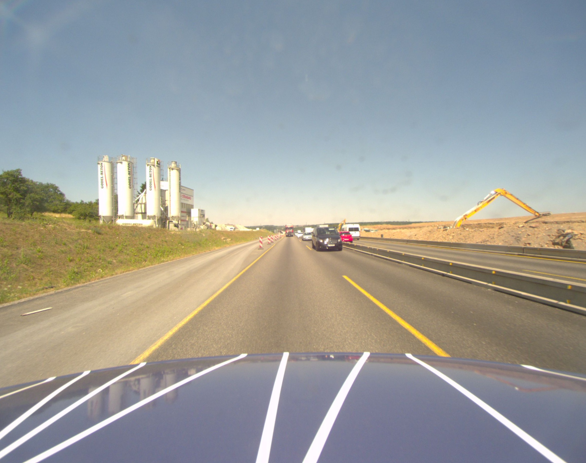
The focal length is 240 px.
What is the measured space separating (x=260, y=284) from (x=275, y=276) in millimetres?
1234

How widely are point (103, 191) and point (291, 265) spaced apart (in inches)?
2313

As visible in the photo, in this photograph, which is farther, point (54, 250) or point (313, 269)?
point (54, 250)

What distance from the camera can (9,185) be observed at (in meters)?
52.5

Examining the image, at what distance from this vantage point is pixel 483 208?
40.5 meters

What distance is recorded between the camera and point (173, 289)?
724cm

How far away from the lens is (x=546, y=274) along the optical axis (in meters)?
8.35

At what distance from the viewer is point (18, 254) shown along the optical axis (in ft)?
32.7

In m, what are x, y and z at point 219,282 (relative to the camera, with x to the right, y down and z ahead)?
(-2.55, 1.76, 8.07)

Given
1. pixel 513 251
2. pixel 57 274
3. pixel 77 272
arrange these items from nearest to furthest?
pixel 57 274
pixel 77 272
pixel 513 251

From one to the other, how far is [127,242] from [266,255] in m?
10.4

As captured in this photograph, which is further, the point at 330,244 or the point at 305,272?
the point at 330,244

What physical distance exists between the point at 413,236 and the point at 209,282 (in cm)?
3232

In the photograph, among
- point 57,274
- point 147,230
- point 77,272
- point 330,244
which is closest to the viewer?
point 57,274

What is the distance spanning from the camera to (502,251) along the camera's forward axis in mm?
13790

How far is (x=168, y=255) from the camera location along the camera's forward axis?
19823 mm

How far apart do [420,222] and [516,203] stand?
38345 millimetres

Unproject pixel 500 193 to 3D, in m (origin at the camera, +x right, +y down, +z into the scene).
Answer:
(34.26, -6.23, 40.59)

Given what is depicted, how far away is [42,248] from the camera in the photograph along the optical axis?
1122 centimetres

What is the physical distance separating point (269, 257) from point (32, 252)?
38.3 feet

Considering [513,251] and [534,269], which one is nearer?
[534,269]

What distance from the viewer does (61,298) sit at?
6.62 metres

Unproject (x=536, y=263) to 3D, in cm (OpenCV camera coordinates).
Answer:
(1053, 140, 1064)
